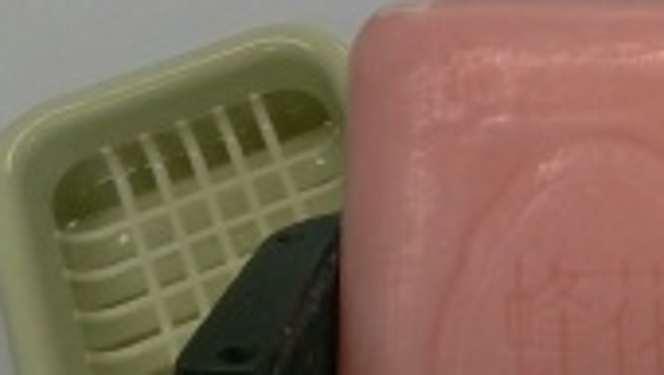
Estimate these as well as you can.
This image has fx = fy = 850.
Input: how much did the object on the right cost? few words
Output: Can't tell from the photo
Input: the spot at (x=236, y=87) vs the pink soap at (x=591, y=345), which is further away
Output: The spot at (x=236, y=87).
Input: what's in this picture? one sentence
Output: A pink bar of soap with an embossed oval and characters fills the right side, with a pale green soap dish with a grid base on the left and a black gripper part between them.
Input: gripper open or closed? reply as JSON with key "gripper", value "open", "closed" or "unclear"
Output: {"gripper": "unclear"}
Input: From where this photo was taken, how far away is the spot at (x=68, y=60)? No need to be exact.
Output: 25 centimetres.
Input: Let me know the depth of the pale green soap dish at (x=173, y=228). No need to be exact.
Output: 20 centimetres.
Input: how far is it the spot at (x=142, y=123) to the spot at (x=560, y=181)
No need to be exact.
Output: 14 centimetres.
